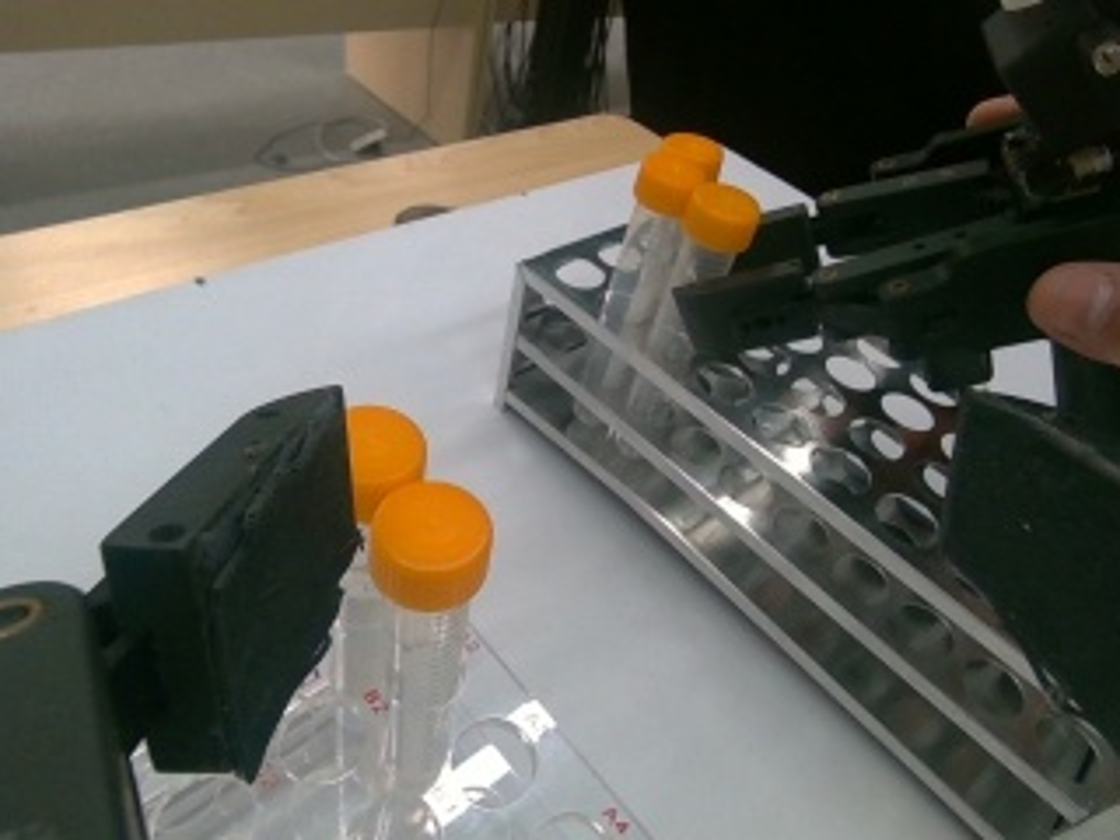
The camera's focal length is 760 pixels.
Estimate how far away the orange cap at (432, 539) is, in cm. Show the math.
Physical size ≈ 2.2 cm
Edges: (432, 484), (432, 610)
Size in pixels = 610 − 484 = 126 px
Depth = focal length × physical size / size in pixels = 760 × 2.2 / 126 = 13.3 cm
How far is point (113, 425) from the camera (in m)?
0.282
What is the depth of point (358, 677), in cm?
16.0
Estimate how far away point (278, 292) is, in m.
0.356
